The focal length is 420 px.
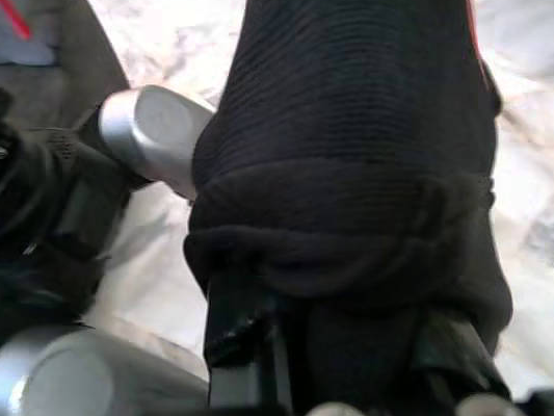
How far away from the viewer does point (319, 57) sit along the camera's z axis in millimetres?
71

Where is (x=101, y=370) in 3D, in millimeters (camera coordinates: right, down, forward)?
(-108, 99, 259)

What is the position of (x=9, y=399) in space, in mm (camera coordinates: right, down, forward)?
(-156, 112, 246)

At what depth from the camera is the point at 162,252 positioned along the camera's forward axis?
1094mm

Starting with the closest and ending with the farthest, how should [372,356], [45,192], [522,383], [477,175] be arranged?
[372,356] < [477,175] < [45,192] < [522,383]

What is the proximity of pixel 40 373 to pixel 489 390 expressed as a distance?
0.854 feet

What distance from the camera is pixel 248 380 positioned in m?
0.069

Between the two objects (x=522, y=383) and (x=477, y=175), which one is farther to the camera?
(x=522, y=383)

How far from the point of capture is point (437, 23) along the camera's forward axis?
3.56 inches

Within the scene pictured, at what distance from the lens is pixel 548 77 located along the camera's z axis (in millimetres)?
1127

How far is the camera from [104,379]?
25.8 centimetres

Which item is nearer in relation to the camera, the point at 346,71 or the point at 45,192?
the point at 346,71

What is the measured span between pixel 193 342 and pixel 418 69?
946 millimetres

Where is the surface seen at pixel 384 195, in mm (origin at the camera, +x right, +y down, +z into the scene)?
(18, -2, 71)

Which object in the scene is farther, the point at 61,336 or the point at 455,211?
the point at 61,336

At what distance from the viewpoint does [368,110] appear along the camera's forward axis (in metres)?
0.075

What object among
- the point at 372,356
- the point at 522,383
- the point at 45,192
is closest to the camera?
the point at 372,356

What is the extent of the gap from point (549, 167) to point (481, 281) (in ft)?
3.552

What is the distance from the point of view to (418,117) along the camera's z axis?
0.282 ft

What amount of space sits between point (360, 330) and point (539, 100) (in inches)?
49.53

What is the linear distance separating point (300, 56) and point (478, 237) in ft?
0.193

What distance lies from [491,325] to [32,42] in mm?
985

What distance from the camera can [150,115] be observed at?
337mm
